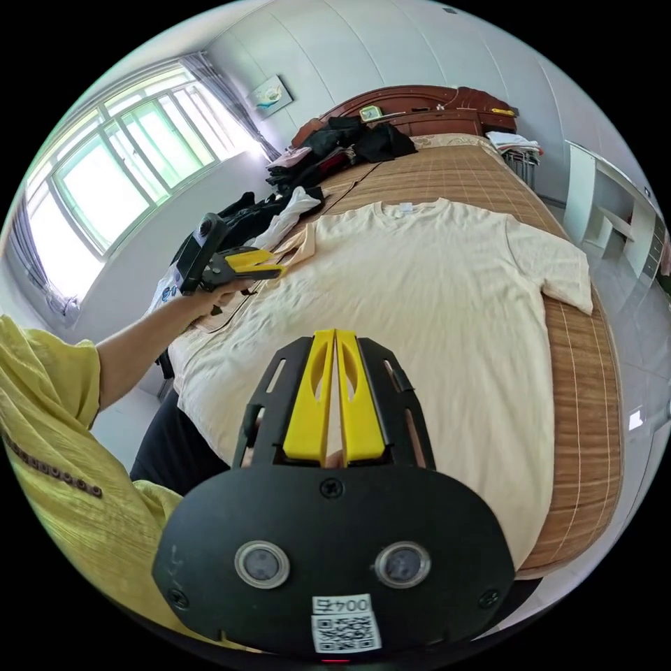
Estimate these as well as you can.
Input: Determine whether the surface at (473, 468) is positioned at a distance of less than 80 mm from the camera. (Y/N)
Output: N
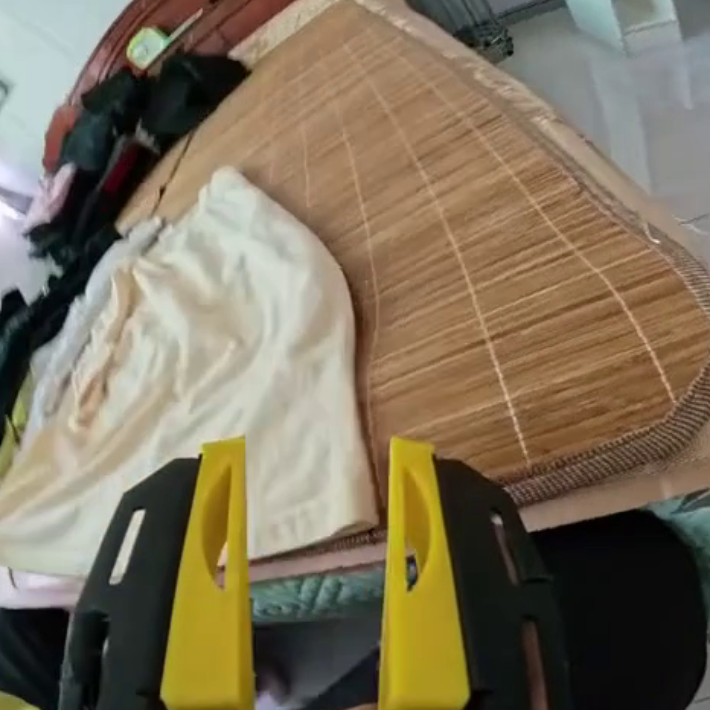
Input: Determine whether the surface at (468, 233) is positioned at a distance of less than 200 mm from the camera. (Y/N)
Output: N
